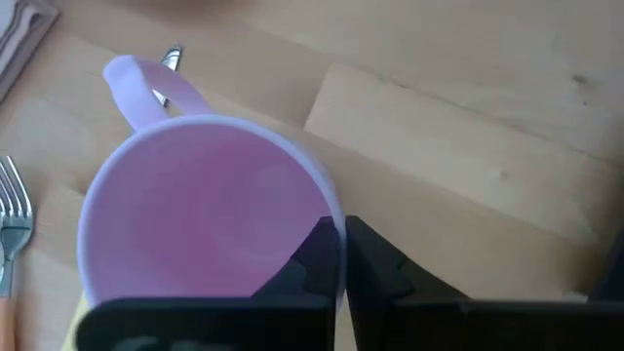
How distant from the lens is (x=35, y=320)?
0.685 feet

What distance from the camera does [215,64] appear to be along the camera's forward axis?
0.191 metres

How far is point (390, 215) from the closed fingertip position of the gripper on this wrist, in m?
0.065

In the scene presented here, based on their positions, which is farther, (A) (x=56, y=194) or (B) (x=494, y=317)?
(A) (x=56, y=194)

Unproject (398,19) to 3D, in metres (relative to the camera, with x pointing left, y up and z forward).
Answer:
(-0.048, 0.085, 0.171)

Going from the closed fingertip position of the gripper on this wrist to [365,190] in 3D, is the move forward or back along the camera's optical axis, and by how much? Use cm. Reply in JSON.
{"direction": "forward", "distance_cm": 6.1}

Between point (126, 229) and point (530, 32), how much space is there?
20.1cm

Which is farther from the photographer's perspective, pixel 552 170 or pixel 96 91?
pixel 96 91

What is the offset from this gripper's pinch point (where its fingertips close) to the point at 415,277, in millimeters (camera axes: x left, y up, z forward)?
(-10, -2, -47)

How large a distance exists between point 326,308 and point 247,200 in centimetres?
11.5

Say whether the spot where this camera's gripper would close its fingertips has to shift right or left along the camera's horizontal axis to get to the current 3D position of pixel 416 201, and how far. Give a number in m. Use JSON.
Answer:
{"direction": "right", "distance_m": 0.045}

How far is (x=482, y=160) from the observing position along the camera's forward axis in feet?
0.520

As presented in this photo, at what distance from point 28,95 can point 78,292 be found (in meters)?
0.141

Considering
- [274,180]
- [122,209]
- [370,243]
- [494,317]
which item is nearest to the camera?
[494,317]

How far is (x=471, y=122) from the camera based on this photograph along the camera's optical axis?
161 millimetres

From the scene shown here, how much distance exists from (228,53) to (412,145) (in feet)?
0.398

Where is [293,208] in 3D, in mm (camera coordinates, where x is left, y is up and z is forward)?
(8, -15, 144)

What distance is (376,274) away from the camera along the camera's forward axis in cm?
6.6

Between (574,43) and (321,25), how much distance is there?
128 mm

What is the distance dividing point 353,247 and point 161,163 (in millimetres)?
71

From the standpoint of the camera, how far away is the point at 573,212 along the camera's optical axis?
0.150 metres

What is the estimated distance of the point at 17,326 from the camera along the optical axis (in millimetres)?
208

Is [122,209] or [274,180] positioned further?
[274,180]

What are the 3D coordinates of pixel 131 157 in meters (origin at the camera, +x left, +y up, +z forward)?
(0.056, 0.005, 0.098)

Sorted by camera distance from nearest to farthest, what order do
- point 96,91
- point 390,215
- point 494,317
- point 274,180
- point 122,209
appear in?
1. point 494,317
2. point 122,209
3. point 274,180
4. point 390,215
5. point 96,91

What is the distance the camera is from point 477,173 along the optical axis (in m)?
0.159

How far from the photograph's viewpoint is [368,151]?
0.560 ft
